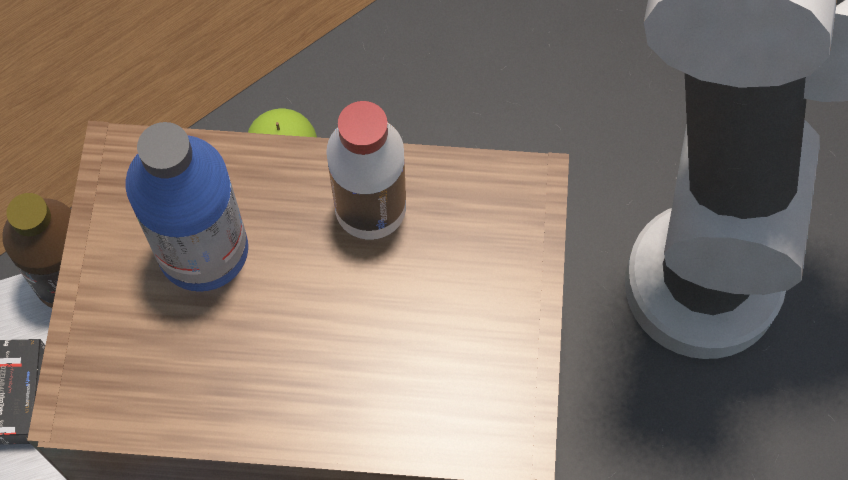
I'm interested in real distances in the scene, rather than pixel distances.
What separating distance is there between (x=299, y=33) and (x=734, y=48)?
163.0 cm

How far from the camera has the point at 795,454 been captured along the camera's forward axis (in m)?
1.142

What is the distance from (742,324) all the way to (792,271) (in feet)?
0.500

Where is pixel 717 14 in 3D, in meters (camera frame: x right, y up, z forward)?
(0.150, 0.115, 0.738)

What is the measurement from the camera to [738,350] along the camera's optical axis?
1165 mm

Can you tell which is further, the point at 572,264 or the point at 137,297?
the point at 572,264

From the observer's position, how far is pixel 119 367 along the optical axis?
942mm

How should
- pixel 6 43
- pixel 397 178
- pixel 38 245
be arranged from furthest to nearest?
pixel 6 43
pixel 38 245
pixel 397 178

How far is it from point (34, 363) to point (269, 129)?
0.874 feet

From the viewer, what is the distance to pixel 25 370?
114.2 cm

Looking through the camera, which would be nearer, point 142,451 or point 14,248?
point 142,451

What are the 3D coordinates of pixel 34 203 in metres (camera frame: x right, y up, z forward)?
(-0.291, 0.027, 1.079)

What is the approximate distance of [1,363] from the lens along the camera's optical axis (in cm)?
114.5

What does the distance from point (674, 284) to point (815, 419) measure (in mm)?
158

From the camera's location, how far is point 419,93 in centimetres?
127.0

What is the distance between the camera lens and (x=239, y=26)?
2.341 m

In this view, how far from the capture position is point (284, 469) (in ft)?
3.035
